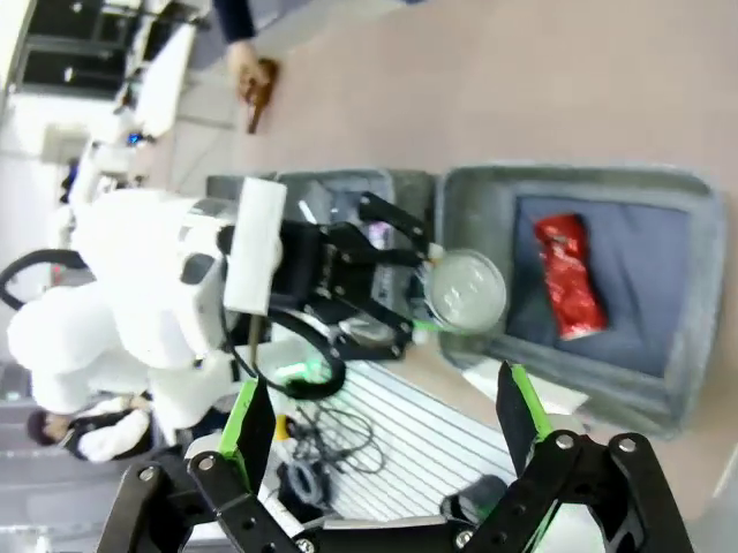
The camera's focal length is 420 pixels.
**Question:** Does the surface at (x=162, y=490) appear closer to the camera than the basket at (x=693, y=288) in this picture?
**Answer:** Yep

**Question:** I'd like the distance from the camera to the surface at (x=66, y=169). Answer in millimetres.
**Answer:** 4184 millimetres

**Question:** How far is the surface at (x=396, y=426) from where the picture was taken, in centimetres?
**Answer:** 83.0 centimetres

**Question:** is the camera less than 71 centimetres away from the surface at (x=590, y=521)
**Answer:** Yep

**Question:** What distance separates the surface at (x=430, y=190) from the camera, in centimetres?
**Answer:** 54.8 centimetres

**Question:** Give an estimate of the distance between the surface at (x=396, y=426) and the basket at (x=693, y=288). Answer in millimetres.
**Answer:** 646 millimetres

